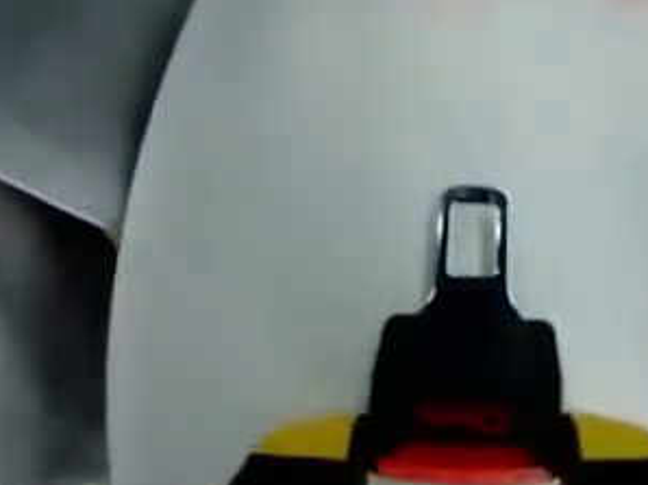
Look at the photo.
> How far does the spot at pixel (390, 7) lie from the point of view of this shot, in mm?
187 mm, roughly.
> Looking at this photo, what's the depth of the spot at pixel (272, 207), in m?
0.166 m, roughly.
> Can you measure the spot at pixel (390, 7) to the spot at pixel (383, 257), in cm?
Somewhere around 11.7 cm.
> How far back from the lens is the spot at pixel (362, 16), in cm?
Depth: 18.9 cm.
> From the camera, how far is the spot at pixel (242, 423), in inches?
5.6 in from the camera.
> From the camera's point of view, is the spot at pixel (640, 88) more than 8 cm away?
Yes.
